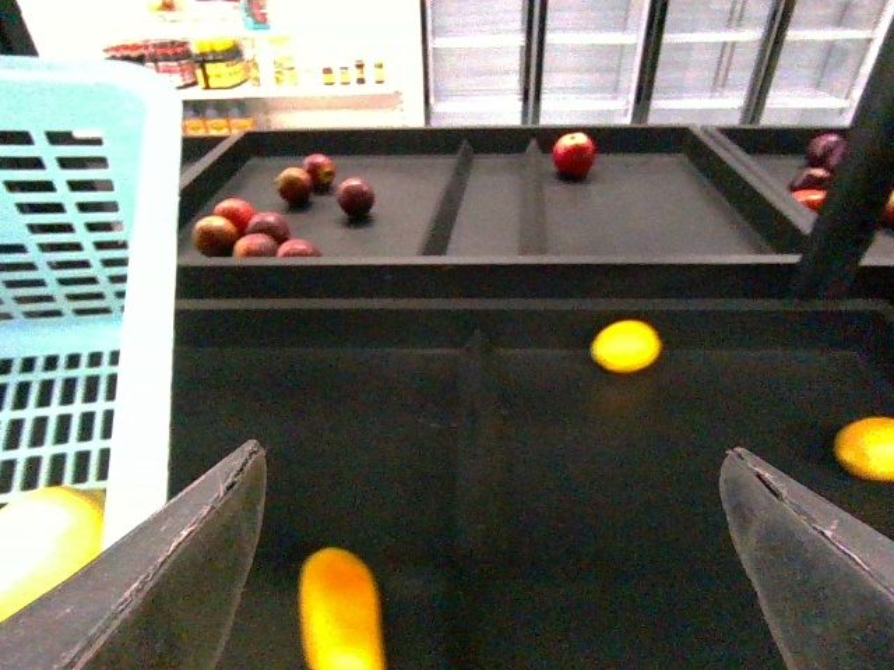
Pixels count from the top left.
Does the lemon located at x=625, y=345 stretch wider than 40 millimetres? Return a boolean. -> true
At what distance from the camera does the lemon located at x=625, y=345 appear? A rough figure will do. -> Approximately 694 millimetres.
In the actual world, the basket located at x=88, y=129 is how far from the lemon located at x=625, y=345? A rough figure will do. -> Around 589 millimetres.
